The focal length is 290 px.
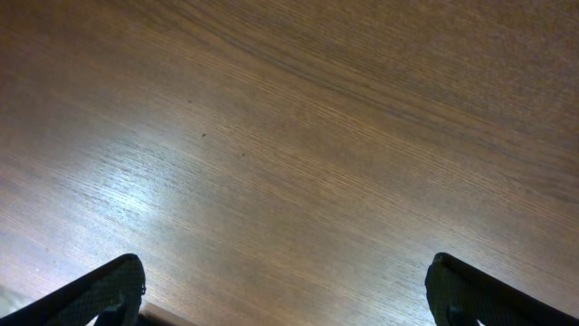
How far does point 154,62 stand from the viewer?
0.262 m

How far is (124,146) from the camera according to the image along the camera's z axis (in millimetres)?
290

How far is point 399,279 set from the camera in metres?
0.279

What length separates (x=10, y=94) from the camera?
297mm

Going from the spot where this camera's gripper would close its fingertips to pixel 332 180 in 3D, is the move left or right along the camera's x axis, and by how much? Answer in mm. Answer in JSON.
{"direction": "right", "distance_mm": 38}

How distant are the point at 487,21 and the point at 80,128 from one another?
0.371 meters

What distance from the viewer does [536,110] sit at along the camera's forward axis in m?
0.221

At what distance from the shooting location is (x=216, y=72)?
255 mm

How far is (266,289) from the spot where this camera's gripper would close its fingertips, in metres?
0.236

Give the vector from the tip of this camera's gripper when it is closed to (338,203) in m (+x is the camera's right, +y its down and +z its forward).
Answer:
(0.044, 0.002, 0.173)

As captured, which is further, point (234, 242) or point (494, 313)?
point (234, 242)

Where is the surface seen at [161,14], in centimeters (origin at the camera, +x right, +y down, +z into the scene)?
(-11.1, -12.7, 25.0)

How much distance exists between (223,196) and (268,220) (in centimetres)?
4.9

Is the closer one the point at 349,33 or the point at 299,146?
the point at 349,33

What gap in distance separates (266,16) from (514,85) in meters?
0.198

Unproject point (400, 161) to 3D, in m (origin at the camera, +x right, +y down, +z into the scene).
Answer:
(0.092, -0.002, 0.249)

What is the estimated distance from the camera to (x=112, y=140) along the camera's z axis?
29.1cm

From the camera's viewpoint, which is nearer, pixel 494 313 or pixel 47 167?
pixel 494 313

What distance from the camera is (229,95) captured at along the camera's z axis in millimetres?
258

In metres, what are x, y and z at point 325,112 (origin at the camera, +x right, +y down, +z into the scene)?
(0.029, -0.043, 0.248)

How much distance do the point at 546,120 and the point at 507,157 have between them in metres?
0.037

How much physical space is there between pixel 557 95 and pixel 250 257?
0.294 meters

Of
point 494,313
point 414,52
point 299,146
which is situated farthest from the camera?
point 299,146

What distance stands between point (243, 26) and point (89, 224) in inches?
10.75

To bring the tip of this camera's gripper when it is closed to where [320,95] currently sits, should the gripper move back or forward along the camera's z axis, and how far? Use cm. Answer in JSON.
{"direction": "forward", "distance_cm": 15.0}

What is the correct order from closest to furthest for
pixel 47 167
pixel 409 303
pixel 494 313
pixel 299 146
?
1. pixel 494 313
2. pixel 299 146
3. pixel 409 303
4. pixel 47 167

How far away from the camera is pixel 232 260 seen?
1.002ft
